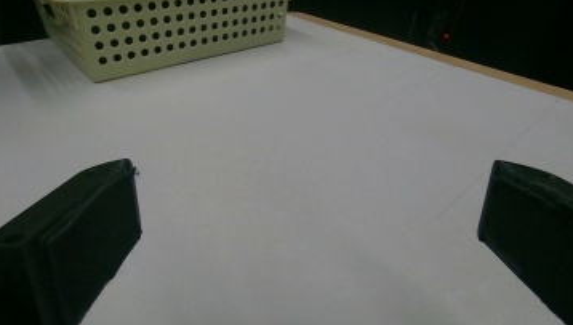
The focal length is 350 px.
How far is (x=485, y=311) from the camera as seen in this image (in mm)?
170

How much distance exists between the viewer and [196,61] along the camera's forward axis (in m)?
0.419

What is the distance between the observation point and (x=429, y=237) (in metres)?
0.207

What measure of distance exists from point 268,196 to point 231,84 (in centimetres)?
18.5

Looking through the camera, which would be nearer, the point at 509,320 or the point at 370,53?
the point at 509,320

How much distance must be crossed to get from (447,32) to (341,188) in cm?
191.9

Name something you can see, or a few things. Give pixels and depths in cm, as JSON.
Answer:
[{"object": "basket", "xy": [181, 23], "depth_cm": 38.4}]

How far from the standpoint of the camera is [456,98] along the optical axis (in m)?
0.372

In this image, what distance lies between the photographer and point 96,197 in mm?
71

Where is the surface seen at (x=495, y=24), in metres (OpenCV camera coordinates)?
(0.945, -0.624, 1.578)

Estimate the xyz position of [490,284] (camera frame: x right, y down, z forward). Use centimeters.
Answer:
(10.6, 6.3, 18.3)

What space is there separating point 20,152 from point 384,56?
420 mm

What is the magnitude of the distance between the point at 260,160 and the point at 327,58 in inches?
9.74

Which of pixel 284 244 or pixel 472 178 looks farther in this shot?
pixel 472 178

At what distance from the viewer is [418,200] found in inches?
9.20

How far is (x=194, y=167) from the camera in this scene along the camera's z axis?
250 mm

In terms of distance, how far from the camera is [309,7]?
1468 millimetres

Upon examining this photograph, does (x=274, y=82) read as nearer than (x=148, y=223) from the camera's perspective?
No
